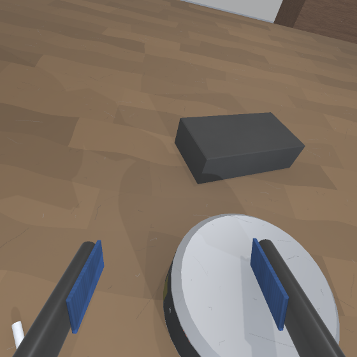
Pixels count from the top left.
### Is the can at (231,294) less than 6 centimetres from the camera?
No

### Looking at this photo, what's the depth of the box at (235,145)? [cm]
20.4 centimetres

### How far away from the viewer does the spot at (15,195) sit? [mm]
167 millimetres

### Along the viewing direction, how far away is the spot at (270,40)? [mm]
553 millimetres

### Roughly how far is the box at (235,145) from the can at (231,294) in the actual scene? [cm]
12.2 centimetres

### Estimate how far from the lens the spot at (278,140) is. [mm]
221 millimetres

